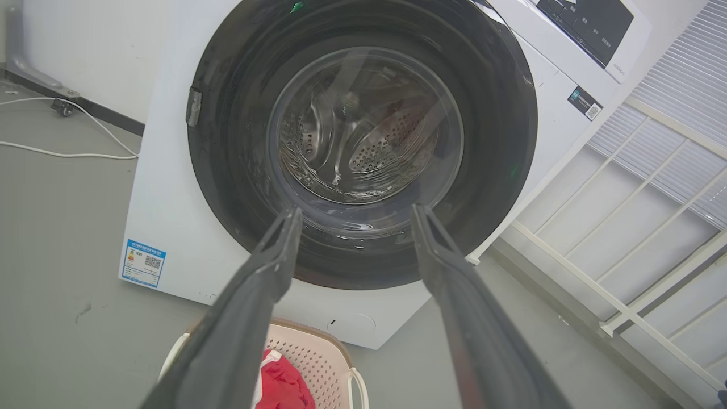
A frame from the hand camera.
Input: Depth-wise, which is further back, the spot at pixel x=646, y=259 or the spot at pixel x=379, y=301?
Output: the spot at pixel x=646, y=259
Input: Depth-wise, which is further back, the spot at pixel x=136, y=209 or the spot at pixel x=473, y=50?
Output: the spot at pixel x=136, y=209
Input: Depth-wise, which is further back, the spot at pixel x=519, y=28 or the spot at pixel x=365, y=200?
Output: the spot at pixel x=365, y=200
